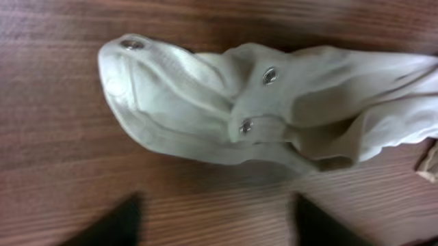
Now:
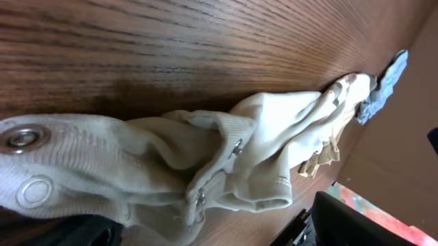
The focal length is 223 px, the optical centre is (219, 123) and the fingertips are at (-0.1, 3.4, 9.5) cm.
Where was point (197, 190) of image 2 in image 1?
[241, 116]
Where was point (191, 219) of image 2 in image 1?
[234, 136]
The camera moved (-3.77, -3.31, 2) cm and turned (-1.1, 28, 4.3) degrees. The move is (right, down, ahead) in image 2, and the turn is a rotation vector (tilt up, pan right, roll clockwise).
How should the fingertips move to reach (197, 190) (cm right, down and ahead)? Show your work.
Match in image 1: (241, 116)
Lens distortion: small
Without the rotation = (241, 116) rotated by (1.1, -28, -4.3) degrees = (126, 114)
Disparity in y = 114 − 190 = -76 px
Pixels from centre = 114 − 123 = -9 px
Depth = (focal length × move down − pixels from centre × move ahead) / disparity = (223 × (-3.31) − (-9) × 2) / (-76) = (-738.13 − (-18)) / (-76) = -720.13 / (-76) = 9.5 cm
Right of the camera = (x − centre x) × depth / focal length = (197 − 219) × 9.5 / 223 = -0.9 cm
Down from the camera = (y − centre y) × depth / focal length = (190 − 123) × 9.5 / 223 = 2.9 cm
From the fingertips = (right, down, depth) − fingertips = (-0.9, 2.9, 9.5) − (-0.1, 3.4, 9.5) = (-0.8, -0.5, 0.0) cm
Between the fingers? yes
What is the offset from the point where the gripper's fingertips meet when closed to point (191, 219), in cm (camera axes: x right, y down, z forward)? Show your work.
Match in image 1: (234, 136)
Lens distortion: small
Without the rotation = (234, 136) rotated by (1.1, -28, -4.3) degrees = (120, 136)
Disparity in y = 136 − 219 = -83 px
Pixels from centre = 136 − 123 = 13 px
Depth = (focal length × move down − pixels from centre × move ahead) / disparity = (223 × (-3.31) − 13 × 2) / (-83) = (-738.13 − 26) / (-83) = -764.13 / (-83) = 9.2 cm
Right of the camera = (x − centre x) × depth / focal length = (191 − 219) × 9.2 / 223 = -1.2 cm
Down from the camera = (y − centre y) × depth / focal length = (219 − 123) × 9.2 / 223 = 4.0 cm
From the fingertips = (right, down, depth) − fingertips = (-1.2, 4.0, 9.2) − (-0.1, 3.4, 9.5) = (-1.1, 0.6, -0.3) cm
Between the fingers? yes
